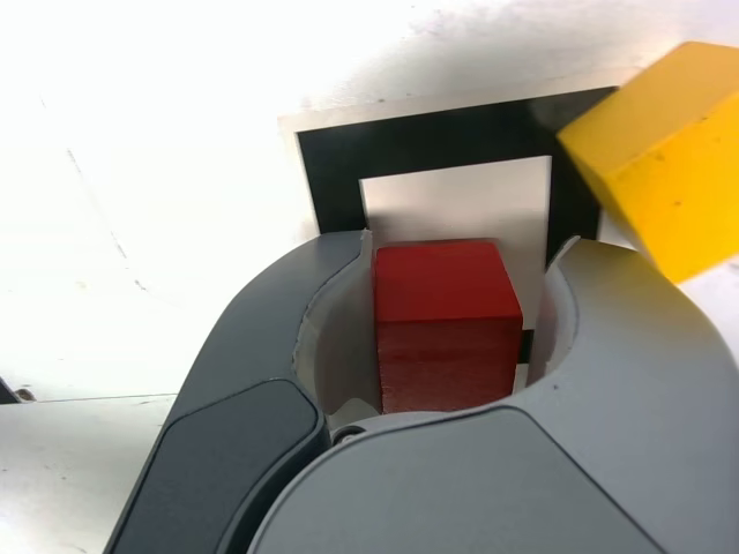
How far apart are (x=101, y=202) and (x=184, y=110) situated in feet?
0.162

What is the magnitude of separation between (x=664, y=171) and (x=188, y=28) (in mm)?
132

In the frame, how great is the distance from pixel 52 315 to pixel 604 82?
0.736 ft

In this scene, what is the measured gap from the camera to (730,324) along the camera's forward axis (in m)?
0.172

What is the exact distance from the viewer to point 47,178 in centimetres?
15.7

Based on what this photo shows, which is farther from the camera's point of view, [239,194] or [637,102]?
[239,194]

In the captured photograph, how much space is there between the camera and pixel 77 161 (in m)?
0.153

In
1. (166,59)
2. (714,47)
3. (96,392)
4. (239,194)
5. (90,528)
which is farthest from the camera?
(90,528)

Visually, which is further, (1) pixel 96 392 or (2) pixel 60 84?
(1) pixel 96 392

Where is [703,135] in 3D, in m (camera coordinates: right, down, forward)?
(0.075, -0.031, 0.099)

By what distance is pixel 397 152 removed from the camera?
145 millimetres

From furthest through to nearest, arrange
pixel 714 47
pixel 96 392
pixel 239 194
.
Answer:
pixel 96 392 → pixel 239 194 → pixel 714 47

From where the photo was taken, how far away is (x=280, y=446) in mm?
65

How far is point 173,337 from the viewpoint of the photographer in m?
0.193

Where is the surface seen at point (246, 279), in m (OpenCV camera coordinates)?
(-0.046, 0.001, 0.175)

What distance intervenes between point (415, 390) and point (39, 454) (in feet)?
0.755

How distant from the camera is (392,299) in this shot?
0.128 meters

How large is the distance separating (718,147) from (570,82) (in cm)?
4.6

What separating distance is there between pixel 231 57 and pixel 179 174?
0.144 feet

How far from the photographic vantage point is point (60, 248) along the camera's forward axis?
6.79 inches

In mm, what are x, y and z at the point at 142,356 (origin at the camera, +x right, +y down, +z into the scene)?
(-99, 35, 200)

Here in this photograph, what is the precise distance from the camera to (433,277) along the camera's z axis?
136 mm

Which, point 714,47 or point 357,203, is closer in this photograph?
point 714,47
